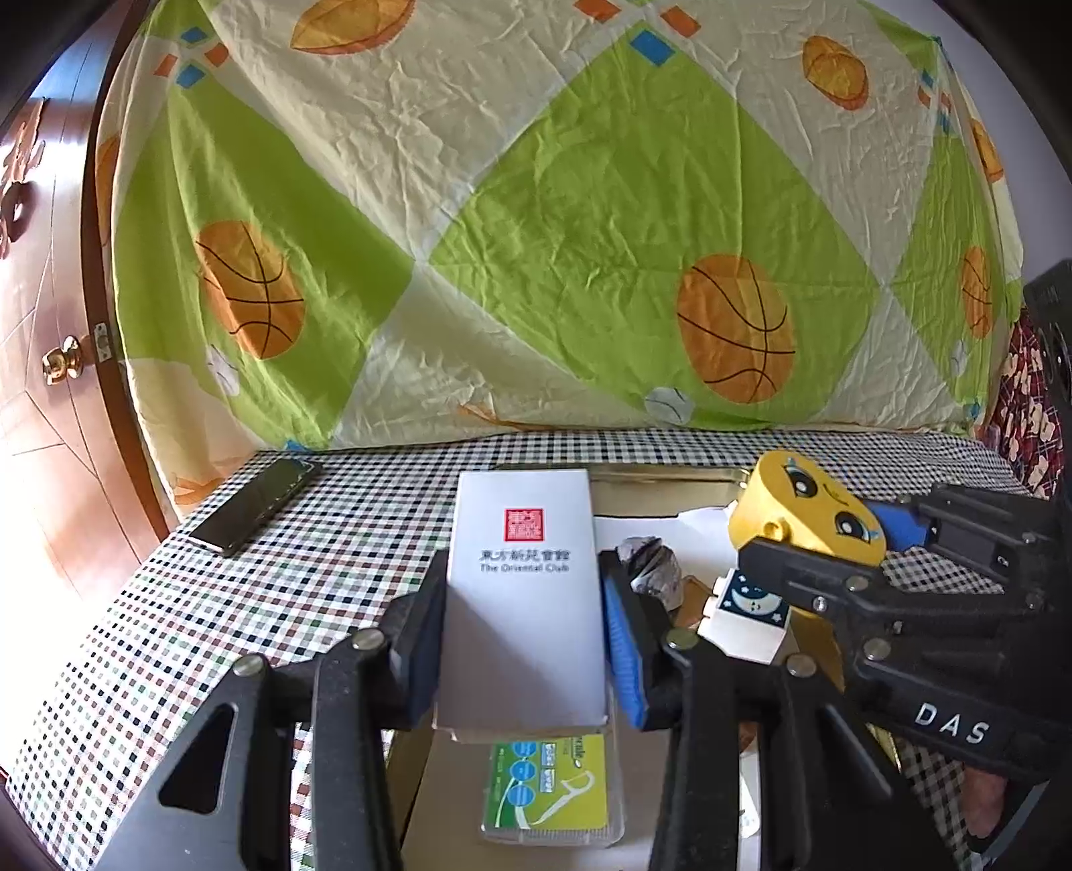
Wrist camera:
**Suppose the dark phone leans over sideways onto the yellow block seen at (804, 510). Which side of the dark phone should be propped, right or left, camera's view?**
Right.

**Pushed sideways the short way to the frame's border, which border does the dark phone hit, left or right?**
Left.

**Should I tell a person facing the camera to turn to their left from the green floss packet seen at (546, 784) to find the yellow block seen at (804, 510)?**
Yes.

**If a gradient fades the image to black at its bottom edge, which of the green floss packet seen at (546, 784) or the yellow block seen at (804, 510) would be dimmed more?**
The green floss packet.

**To bring the camera into contact with one of the yellow block seen at (804, 510) or the dark phone, which needs more travel?**
The dark phone.

**Assuming x increases rightward, does the white moon block seen at (747, 614) have a larger x-coordinate than the image's centre pixel?**
Yes.

